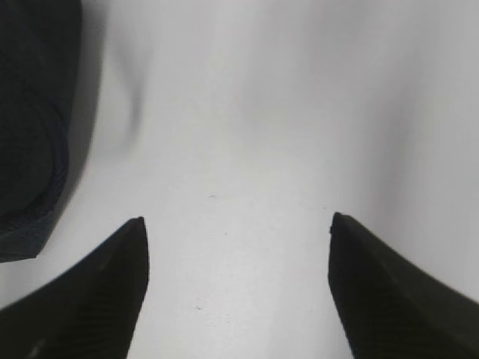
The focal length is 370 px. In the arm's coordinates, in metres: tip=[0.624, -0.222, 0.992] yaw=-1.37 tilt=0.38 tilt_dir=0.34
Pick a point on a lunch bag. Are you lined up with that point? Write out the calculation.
Lunch bag: pixel (30, 112)
Going straight down, the gripper lands at: (246, 183)
Offset right in the image ≈ -0.156 m
Offset up in the image ≈ 0.058 m
Image right, in the arm's axes = (cos(yaw), sin(yaw)) = (cos(-1.37), sin(-1.37)) = (0.199, -0.980)
Image up, in the arm's axes = (-sin(yaw), cos(yaw)) = (0.980, 0.199)
Move = offset right × image right + offset up × image up = -0.156 × (0.199, -0.980) + 0.058 × (0.980, 0.199) = (0.026, 0.164) m
Target = tip + move = (0.624, -0.222) + (0.026, 0.164) = (0.650, -0.058) m
Distance to move = √(0.026² + 0.164²) = 0.166 m
Lined up (within 0.02 m)? 0.166 ≥ 0.02, so no
